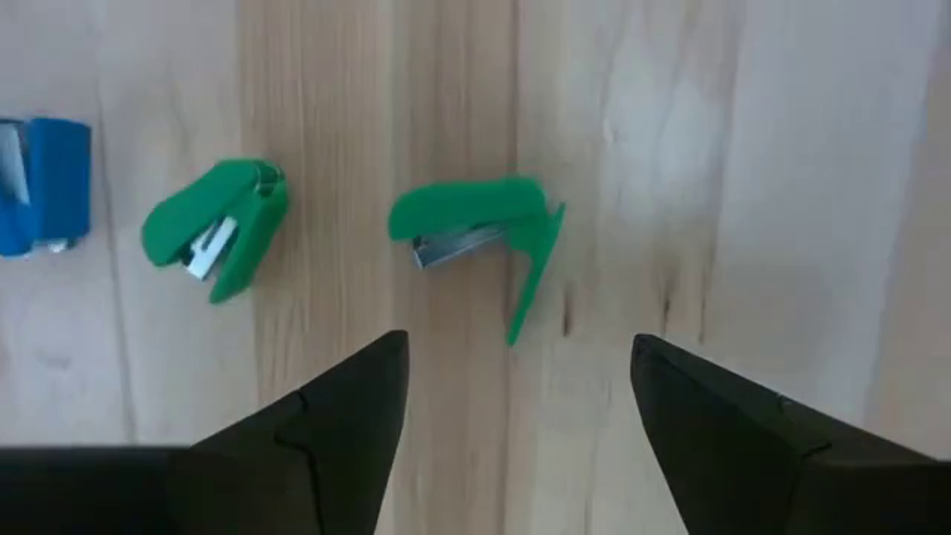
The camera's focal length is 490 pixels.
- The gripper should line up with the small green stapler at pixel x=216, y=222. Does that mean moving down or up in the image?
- Up.
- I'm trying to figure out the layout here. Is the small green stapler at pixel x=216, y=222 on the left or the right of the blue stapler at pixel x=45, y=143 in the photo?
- Right.
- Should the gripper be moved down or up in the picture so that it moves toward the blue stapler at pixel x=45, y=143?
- Up.
